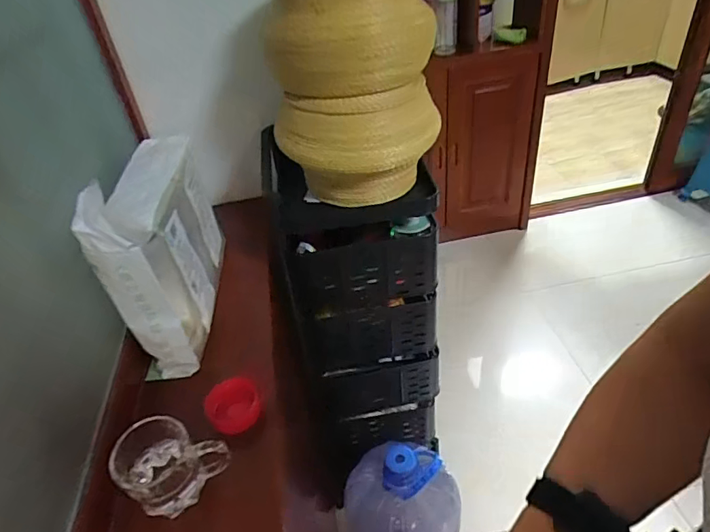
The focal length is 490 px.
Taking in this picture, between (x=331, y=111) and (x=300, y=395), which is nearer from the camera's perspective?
(x=331, y=111)

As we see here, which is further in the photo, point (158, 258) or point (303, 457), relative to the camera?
point (303, 457)

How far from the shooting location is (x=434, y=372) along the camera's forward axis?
3.523 ft

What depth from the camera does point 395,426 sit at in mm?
1173

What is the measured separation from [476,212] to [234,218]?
2.03m

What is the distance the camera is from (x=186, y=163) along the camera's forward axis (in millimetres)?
730

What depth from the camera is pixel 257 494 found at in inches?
23.60

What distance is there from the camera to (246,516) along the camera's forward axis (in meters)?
0.59

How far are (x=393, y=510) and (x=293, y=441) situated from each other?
0.30 meters

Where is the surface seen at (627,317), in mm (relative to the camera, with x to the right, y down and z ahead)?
(1144, 215, 2039)

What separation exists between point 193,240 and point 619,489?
59.3 cm

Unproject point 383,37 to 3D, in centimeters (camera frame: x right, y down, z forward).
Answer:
(3.8, -30.3, 64.4)

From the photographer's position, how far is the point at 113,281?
0.56 meters

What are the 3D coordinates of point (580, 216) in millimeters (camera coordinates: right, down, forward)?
(1251, -277, 2691)

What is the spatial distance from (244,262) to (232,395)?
12.73 inches

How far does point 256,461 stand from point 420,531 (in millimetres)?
552

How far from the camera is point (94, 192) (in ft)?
1.71

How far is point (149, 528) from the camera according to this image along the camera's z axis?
0.56 metres

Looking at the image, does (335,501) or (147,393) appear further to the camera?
(335,501)

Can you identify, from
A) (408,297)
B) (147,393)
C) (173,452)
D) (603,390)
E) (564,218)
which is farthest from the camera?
(564,218)

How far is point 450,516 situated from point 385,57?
2.955ft

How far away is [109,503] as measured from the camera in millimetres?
548

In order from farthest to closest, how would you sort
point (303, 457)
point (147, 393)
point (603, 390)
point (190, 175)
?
point (303, 457) > point (190, 175) > point (147, 393) > point (603, 390)
